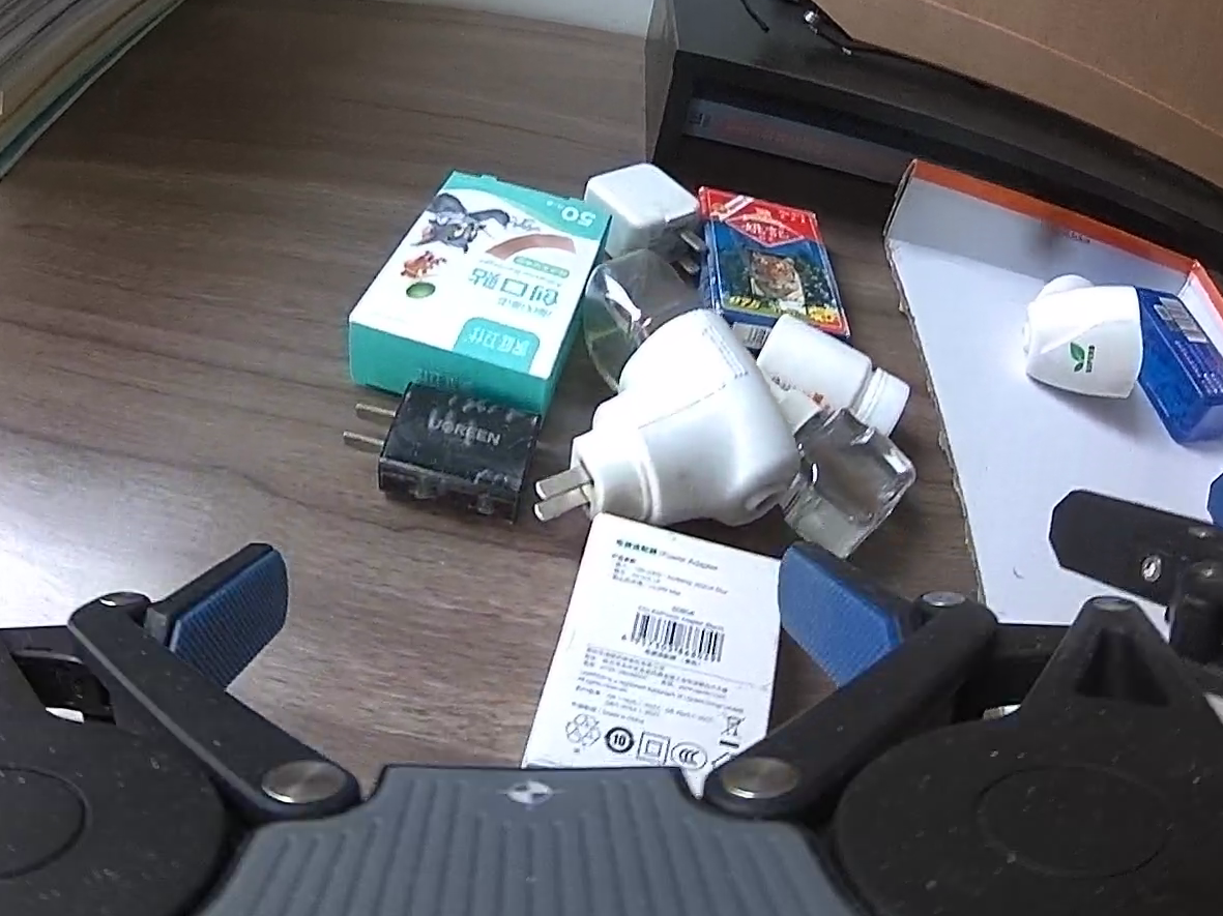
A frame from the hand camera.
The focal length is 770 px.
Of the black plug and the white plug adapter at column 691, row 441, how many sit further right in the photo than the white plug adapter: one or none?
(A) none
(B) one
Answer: A
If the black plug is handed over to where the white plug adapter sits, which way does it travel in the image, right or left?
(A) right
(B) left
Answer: A
